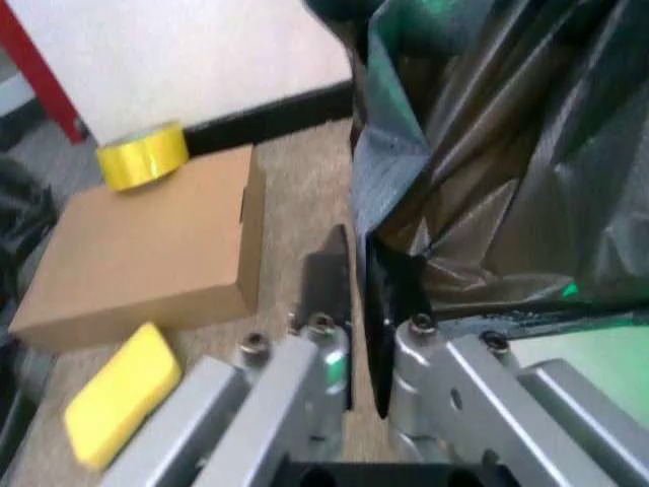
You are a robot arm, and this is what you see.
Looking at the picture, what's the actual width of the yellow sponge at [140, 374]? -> 6.8 cm.
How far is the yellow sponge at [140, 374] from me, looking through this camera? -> 35.7 cm.
